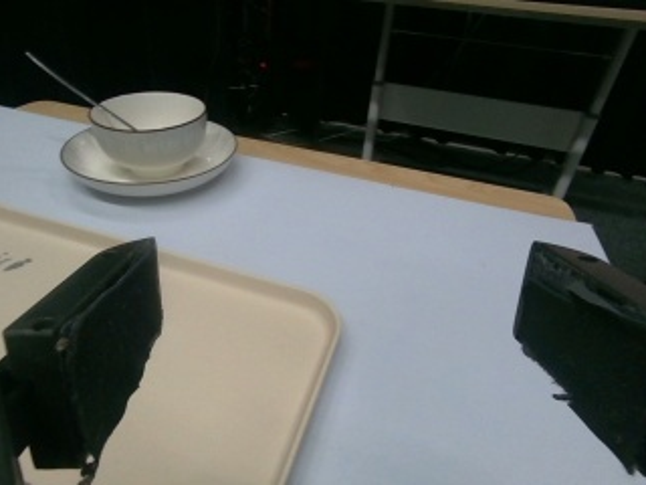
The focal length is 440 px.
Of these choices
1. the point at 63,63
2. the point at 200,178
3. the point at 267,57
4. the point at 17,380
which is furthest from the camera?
the point at 267,57

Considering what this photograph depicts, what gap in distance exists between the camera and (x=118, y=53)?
1457 millimetres

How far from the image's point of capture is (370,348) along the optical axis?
29.4 centimetres

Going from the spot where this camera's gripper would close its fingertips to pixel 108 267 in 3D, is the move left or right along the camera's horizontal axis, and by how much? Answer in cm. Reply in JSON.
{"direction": "left", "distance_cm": 4.2}

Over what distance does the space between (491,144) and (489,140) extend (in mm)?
26

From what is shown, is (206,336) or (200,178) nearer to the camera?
(206,336)

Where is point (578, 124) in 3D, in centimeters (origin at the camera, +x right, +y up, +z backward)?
(88.7, 41.2, -158.0)

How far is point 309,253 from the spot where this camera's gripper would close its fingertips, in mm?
263

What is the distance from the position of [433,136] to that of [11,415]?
7.368 feet

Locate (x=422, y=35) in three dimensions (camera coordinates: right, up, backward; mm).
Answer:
(396, 826, -1772)

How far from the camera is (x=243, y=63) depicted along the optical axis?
1974mm

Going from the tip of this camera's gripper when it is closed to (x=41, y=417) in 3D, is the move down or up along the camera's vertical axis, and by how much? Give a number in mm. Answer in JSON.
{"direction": "down", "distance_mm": 21}

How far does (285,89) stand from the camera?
6.881 feet

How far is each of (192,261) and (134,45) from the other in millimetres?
1533

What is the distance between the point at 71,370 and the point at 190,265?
276 mm

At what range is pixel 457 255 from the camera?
0.392 metres

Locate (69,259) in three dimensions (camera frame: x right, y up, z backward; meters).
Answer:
(-0.202, -0.014, -0.335)

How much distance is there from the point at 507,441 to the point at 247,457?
0.467 ft

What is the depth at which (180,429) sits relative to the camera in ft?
0.755

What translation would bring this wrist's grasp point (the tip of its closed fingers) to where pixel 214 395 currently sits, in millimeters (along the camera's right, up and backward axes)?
(-64, -82, -137)

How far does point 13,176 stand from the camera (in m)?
0.438

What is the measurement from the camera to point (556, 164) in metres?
2.075

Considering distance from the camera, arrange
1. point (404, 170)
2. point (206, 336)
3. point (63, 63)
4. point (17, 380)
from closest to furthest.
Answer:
point (17, 380), point (206, 336), point (404, 170), point (63, 63)

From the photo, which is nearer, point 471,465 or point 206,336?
point 471,465

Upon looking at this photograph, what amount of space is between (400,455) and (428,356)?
0.076 m

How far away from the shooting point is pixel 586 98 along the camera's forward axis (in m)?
1.780

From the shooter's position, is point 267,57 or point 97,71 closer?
point 97,71
